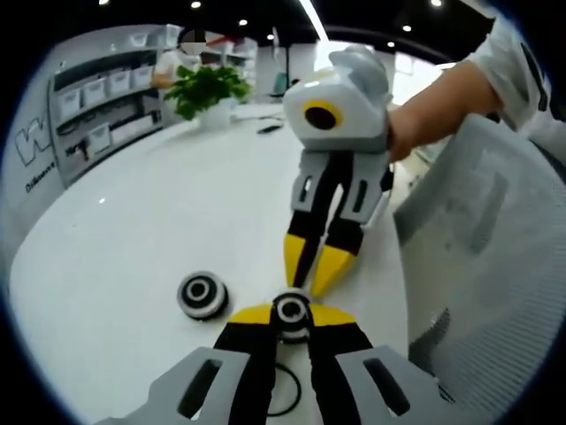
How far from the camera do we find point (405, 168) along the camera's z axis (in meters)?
2.211

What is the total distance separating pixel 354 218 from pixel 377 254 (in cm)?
8.2

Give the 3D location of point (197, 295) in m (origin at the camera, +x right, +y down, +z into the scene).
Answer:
(-0.071, 0.061, 0.126)

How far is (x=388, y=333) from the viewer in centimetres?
11.6

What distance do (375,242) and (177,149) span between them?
1.996ft

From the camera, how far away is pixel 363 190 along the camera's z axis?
0.445 feet

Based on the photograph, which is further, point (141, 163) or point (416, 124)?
point (141, 163)

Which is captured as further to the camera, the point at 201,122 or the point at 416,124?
the point at 201,122

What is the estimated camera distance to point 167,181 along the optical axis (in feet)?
1.060

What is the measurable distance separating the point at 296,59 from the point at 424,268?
5.066 meters

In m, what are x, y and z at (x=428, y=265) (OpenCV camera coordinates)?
(1.045, 0.356, 1.086)

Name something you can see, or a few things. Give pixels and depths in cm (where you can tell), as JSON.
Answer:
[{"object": "wheel", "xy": [292, 308], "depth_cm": 12.7}, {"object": "loose thin black ring", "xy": [285, 391]}]

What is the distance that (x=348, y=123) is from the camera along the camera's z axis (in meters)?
0.115

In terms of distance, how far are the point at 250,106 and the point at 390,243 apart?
1.579m

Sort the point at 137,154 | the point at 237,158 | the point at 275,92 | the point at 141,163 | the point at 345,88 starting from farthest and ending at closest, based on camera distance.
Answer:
the point at 275,92
the point at 137,154
the point at 141,163
the point at 237,158
the point at 345,88

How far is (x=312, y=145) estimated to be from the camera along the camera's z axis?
0.158 m

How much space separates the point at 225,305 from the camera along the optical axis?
133 mm

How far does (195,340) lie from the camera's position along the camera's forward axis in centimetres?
11.2
